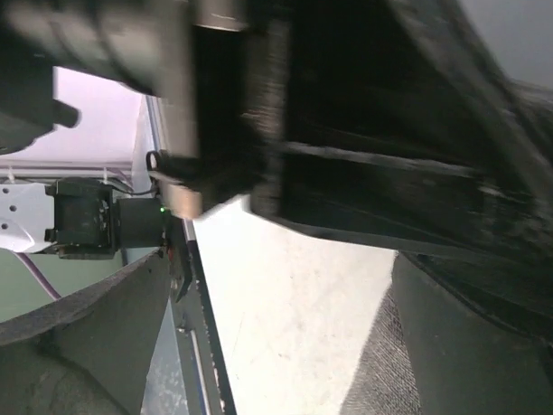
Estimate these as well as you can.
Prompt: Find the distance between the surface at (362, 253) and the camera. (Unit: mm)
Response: Estimated at 182 mm.

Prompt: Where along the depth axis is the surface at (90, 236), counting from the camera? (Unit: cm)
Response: Roughly 42.3 cm from the viewpoint.

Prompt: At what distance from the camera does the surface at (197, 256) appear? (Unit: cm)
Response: The depth is 42.6 cm.

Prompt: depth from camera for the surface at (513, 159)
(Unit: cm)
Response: Close to 8.2 cm.

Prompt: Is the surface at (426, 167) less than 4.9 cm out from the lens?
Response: no

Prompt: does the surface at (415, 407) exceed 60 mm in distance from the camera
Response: yes

